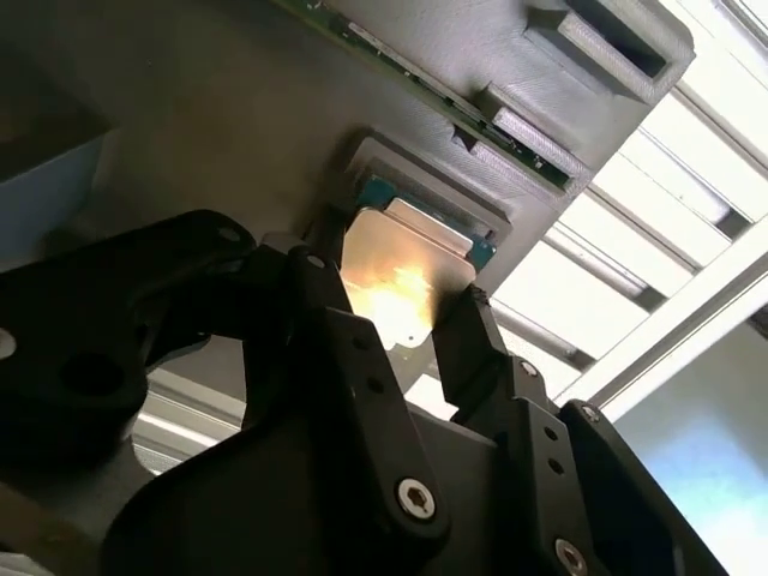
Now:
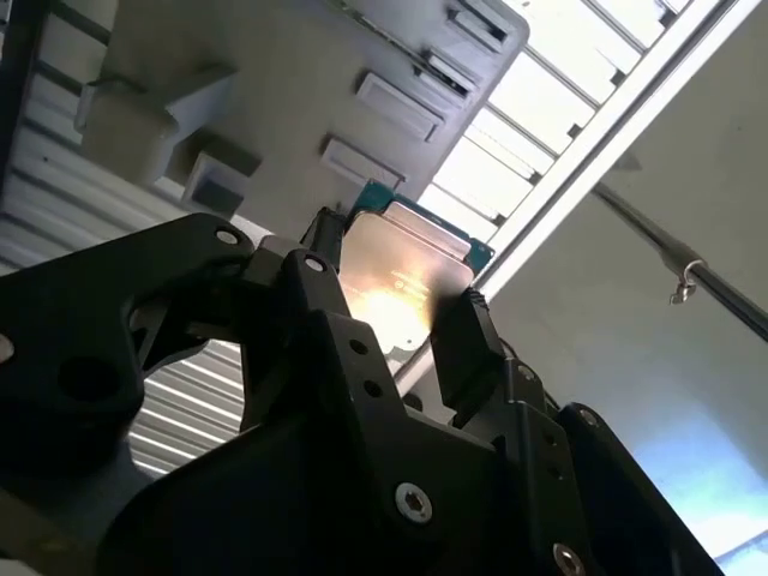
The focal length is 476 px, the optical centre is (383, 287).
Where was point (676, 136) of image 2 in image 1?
hidden
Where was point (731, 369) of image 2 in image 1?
out of view
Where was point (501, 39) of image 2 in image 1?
[649, 69]
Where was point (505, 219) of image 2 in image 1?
[596, 359]
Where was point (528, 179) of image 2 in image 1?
[643, 302]
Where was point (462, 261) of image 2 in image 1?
moved
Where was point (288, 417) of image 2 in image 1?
on the gripper
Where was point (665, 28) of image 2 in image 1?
out of view
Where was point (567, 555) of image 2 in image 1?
on the gripper
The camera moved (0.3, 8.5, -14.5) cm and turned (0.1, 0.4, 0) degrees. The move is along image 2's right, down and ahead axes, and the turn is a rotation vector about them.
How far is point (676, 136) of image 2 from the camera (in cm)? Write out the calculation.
Match in image 1: hidden, so can't triangulate
Depth by eye ≈ 114.8 cm
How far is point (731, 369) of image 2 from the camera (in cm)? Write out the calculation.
Match in image 1: out of view, so can't triangulate
Depth by eye ≈ 153.5 cm
